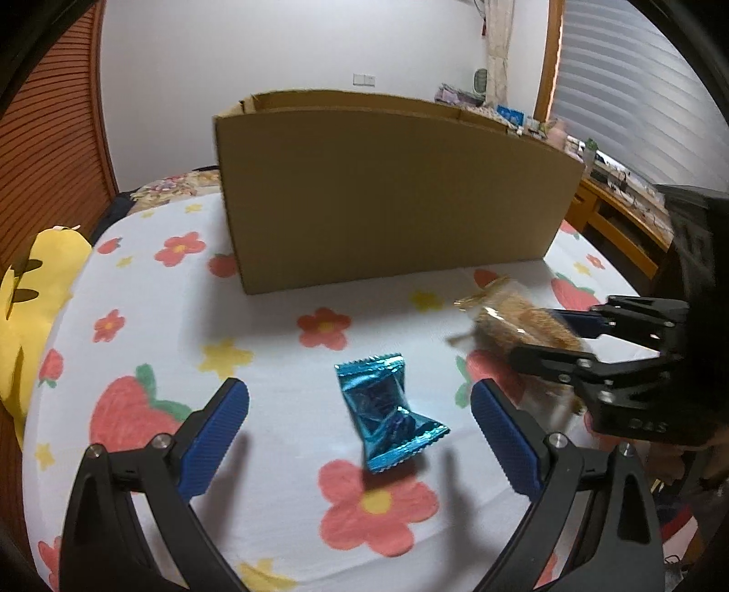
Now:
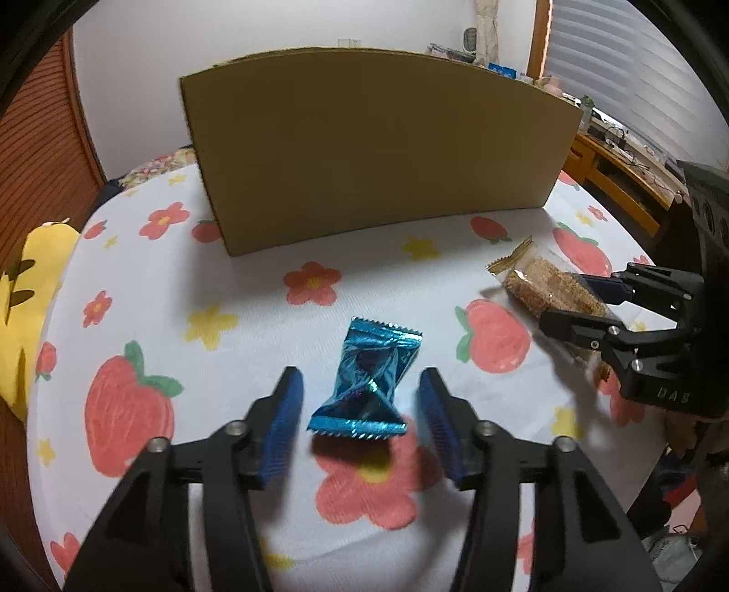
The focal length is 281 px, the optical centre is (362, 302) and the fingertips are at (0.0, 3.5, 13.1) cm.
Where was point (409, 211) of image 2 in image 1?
[416, 263]
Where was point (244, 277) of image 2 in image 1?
[260, 315]
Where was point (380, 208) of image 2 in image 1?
[390, 259]
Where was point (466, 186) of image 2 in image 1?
[472, 240]
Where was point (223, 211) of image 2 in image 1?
[244, 251]
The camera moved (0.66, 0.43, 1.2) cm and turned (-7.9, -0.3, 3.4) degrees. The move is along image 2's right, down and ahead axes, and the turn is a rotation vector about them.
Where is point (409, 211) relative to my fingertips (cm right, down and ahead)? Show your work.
In image 1: (416, 263)
Lens distortion: small
Corrected for the turn = (416, 263) rotated by (7.9, 0.3, -3.4) degrees = (416, 219)
Shift in y = 219 - 211 = 8 px, too small to triangulate
Estimated depth ≈ 19.5 cm
Right of the camera ≈ 3.4 cm
Down from the camera ≈ -6.6 cm
Offset = (right, down, depth) - fingertips = (3.4, -6.6, 19.5) - (0.0, 3.5, 13.1) = (3.4, -10.1, 6.4) cm
Between the fingers? no
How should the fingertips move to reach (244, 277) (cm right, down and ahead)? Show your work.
In image 1: (260, 315)
Lens distortion: too large to triangulate
Estimated depth ≈ 16.3 cm
Right of the camera ≈ -7.3 cm
Down from the camera ≈ -1.6 cm
Offset = (right, down, depth) - fingertips = (-7.3, -1.6, 16.3) - (0.0, 3.5, 13.1) = (-7.3, -5.1, 3.2) cm
Between the fingers? no
